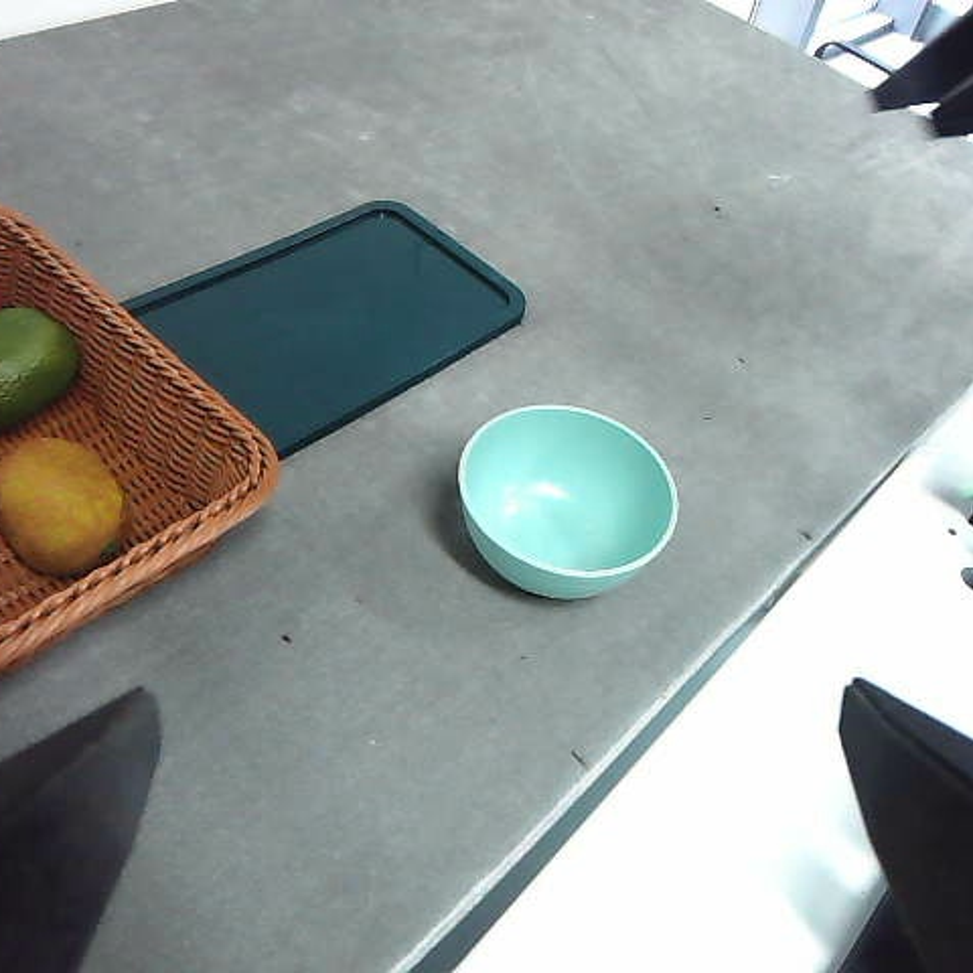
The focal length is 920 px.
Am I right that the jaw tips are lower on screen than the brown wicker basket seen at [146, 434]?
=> yes
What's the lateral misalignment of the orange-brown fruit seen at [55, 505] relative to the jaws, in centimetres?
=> 20.9 centimetres to the left
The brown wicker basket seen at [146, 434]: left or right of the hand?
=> left
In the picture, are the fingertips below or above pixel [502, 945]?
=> above
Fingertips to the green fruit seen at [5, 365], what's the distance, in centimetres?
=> 45.0 centimetres
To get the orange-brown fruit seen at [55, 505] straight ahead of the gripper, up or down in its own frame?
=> down
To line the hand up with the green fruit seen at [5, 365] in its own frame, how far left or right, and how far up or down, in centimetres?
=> 25.9 centimetres to the left, then 3.7 centimetres down
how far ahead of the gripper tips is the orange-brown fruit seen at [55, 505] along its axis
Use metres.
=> 0.295 metres
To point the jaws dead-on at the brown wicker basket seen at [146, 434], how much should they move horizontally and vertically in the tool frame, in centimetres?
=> 19.5 centimetres to the left, then 7.8 centimetres down
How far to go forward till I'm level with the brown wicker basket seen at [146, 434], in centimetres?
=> 37.6 centimetres
